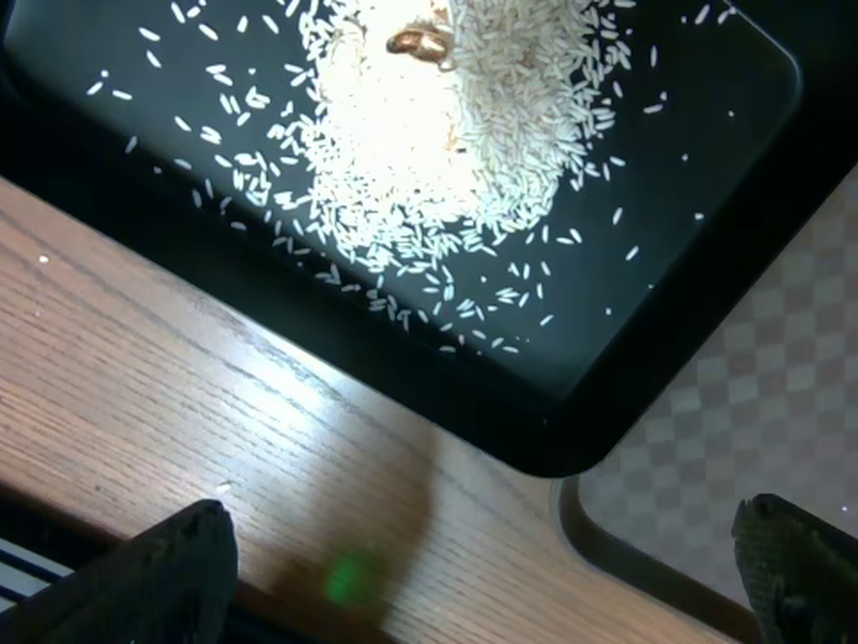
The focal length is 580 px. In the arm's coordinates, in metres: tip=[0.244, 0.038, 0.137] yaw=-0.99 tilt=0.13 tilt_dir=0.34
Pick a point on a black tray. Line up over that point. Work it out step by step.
Black tray: at (782, 79)
Where the gripper would land: (469, 288)
Gap right in the image ≈ 0.112 m
Gap up in the image ≈ 0.080 m
Image right, in the arm's axes = (cos(yaw), sin(yaw)) = (cos(-0.99), sin(-0.99)) = (0.549, -0.836)
Image up, in the arm's axes = (-sin(yaw), cos(yaw)) = (0.836, 0.549)
Move = gap right × image right + gap up × image up = 0.112 × (0.549, -0.836) + 0.080 × (0.836, 0.549) = (0.128, -0.050) m
Target = tip + move = (0.244, 0.038) + (0.128, -0.050) = (0.372, -0.012) m
Length of the move = √(0.128² + (-0.050)²) = 0.137 m
Lined up before the move (within 0.02 m)? 0.137 ≥ 0.02, so no
